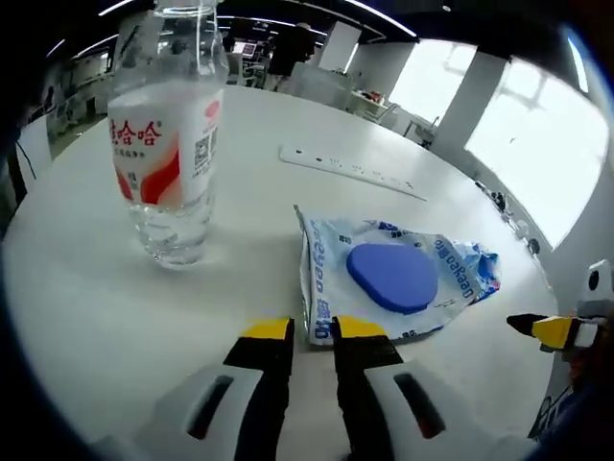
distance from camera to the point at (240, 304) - 12.2 centimeters.
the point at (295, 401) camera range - 8.7 centimeters.
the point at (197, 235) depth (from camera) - 10.9 centimeters.
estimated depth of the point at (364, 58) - 414.7 centimeters.
